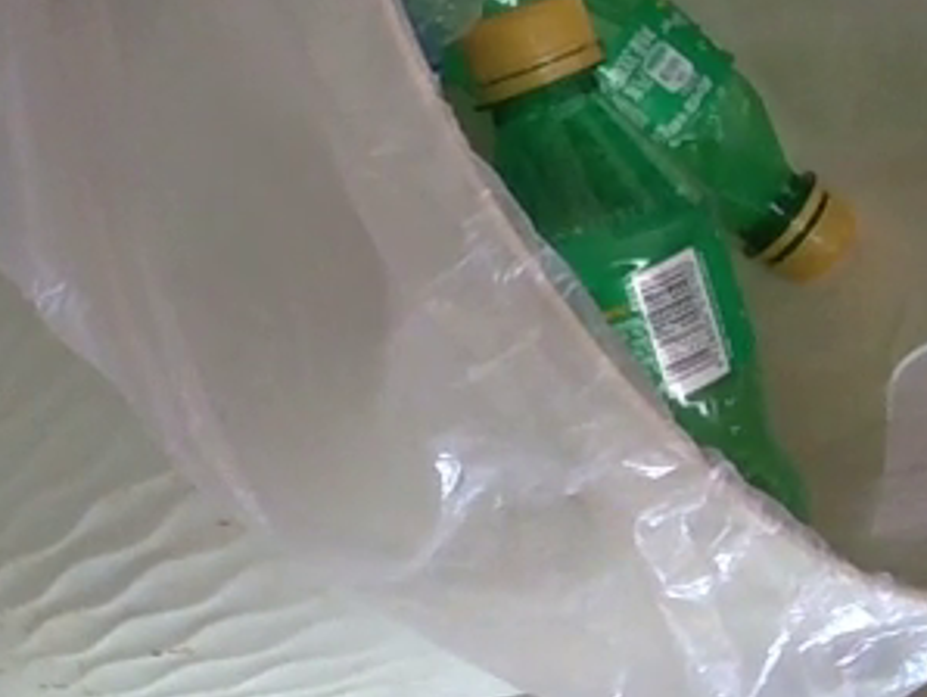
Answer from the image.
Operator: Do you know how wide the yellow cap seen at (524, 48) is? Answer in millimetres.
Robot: I'd put it at 18 mm.
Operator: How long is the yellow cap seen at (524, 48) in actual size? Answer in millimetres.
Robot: It comes to about 28 mm.
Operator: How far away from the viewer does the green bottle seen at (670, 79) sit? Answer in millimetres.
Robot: About 352 mm.
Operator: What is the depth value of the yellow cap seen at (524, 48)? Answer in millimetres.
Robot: Roughly 279 mm from the viewpoint.
